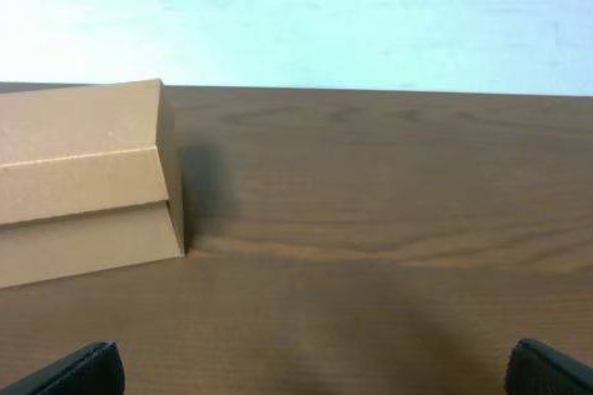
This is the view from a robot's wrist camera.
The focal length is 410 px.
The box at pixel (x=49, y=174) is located 23.9 centimetres from the end effector's fingertips.
